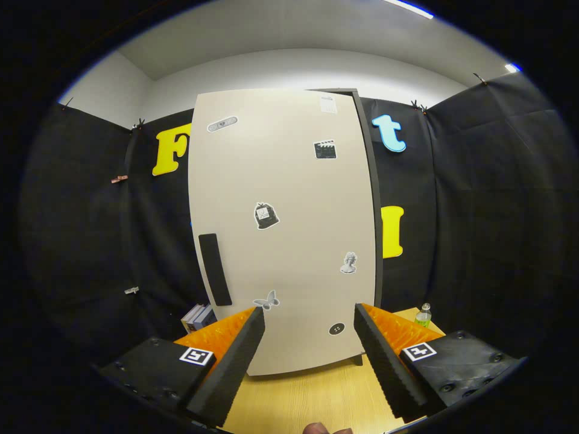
nearer the camera? point (x=403, y=231) or the tall beige shoe cabinet door @ (x=284, y=229)

tall beige shoe cabinet door @ (x=284, y=229)

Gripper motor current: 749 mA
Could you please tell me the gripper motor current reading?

749 mA

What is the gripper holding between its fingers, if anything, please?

Nothing

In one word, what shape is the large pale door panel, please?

Rectangular

depth of the small bottle @ (x=424, y=315)
Answer in cm. A rough figure will do. Digits only.

48

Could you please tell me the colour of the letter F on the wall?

Yellow

Estimate the true distance between the small bottle @ (x=424, y=315) and the tall beige shoe cabinet door @ (x=284, y=229). Answer in cm. A rough figure will do. Digits only.

60

